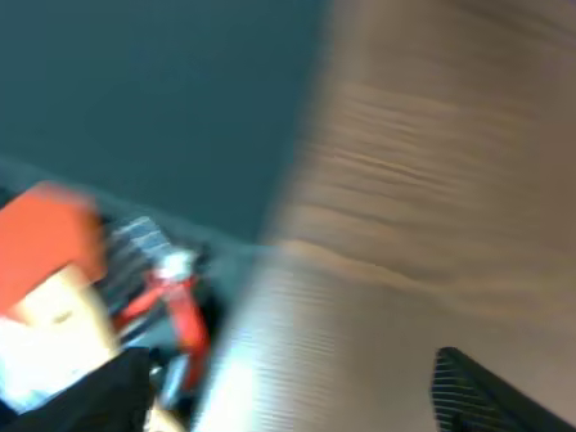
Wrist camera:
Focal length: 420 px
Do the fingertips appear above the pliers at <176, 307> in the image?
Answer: No.
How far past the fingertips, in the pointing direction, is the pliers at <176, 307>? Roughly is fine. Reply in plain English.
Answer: 149 millimeters from the fingertips.
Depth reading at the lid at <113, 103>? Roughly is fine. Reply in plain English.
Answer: Around 208 millimeters.
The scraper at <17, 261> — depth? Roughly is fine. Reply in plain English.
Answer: Its depth is about 244 millimeters.
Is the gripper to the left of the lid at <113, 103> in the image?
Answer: no
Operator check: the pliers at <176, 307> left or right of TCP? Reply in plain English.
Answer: Left, that's it.
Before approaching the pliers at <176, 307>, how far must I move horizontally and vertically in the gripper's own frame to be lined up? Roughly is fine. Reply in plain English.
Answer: The sideways and vertical offset from the gripper's axis to the pliers at <176, 307> is 73 millimeters to the left and 86 millimeters down.
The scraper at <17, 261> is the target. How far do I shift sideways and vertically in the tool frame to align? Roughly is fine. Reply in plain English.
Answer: It's 161 millimeters to the left and 48 millimeters down in the gripper's frame.
